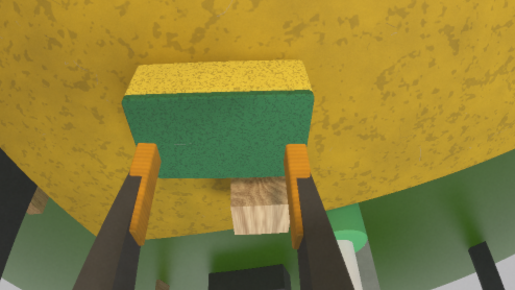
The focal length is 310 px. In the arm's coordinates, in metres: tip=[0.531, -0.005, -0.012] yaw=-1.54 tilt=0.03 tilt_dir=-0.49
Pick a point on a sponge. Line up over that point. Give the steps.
Sponge: at (220, 116)
Going straight down, the gripper lands at: (226, 57)
Gap right in the image ≈ -0.002 m
Gap up in the image ≈ -0.016 m
Image right, in the arm's axes = (cos(yaw), sin(yaw)) = (cos(-1.54), sin(-1.54)) = (0.031, -1.000)
Image up, in the arm's axes = (-sin(yaw), cos(yaw)) = (1.000, 0.031)
Move = gap right × image right + gap up × image up = -0.002 × (0.031, -1.000) + (-0.016) × (1.000, 0.031) = (-0.016, 0.002) m
New position = tip + move = (0.531, -0.005) + (-0.016, 0.002) = (0.515, -0.003) m
Distance to move = √((-0.016)² + 0.002²) = 0.016 m
Lined up already (within 0.02 m)? 0.016 < 0.02, so yes
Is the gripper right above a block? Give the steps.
Block: at (260, 206)
Going straight down, the gripper lands at: (226, 57)
Gap right in the image ≈ 0.023 m
Gap up in the image ≈ -0.103 m
Image right, in the arm's axes = (cos(yaw), sin(yaw)) = (cos(-1.54), sin(-1.54)) = (0.031, -1.000)
Image up, in the arm's axes = (-sin(yaw), cos(yaw)) = (1.000, 0.031)
Move = gap right × image right + gap up × image up = 0.023 × (0.031, -1.000) + (-0.103) × (1.000, 0.031) = (-0.102, -0.026) m
New position = tip + move = (0.531, -0.005) + (-0.102, -0.026) = (0.429, -0.031) m
Distance to move = √((-0.102)² + (-0.026)²) = 0.105 m
Lined up (within 0.02 m)? 0.105 ≥ 0.02, so no
